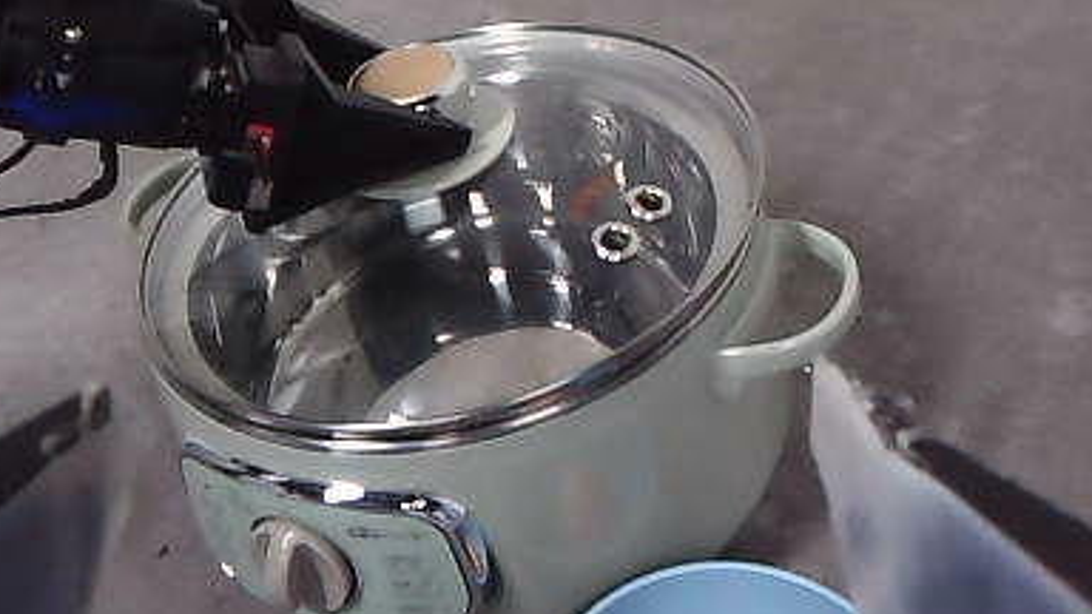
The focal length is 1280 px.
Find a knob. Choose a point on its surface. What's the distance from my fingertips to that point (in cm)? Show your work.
Where the fingertips would meet: at (476, 420), depth ≈ 13.4 cm
Knob: at (305, 575), depth ≈ 42.2 cm
Forward = object depth - fingertip depth = 42.2 - 13.4 = 28.8 cm
Right of the fingertips ≈ -5.6 cm
Down from the fingertips ≈ 10.7 cm
Distance = sqrt(forward^2 + right^2 + down^2) = sqrt(28.8^2 + (-5.6)^2 + 10.7^2) = 31.2 cm
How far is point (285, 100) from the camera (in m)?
0.41
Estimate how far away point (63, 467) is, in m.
0.11
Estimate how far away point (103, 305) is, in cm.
69.0
